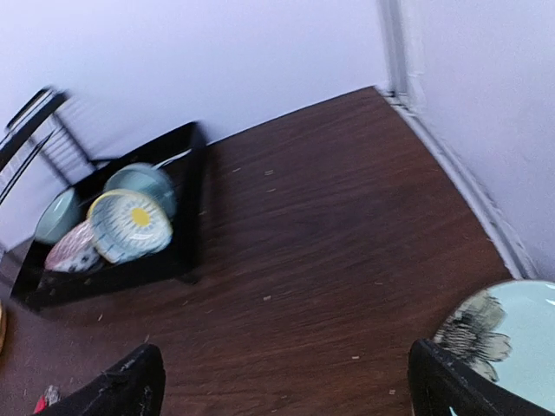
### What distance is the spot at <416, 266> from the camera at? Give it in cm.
27.0

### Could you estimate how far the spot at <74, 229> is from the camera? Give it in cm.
40.9

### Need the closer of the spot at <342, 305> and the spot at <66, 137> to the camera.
spot at <342, 305>

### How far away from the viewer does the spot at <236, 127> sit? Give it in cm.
52.1

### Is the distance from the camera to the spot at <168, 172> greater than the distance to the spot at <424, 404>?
yes

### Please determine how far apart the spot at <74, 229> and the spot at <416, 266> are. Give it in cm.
50.3

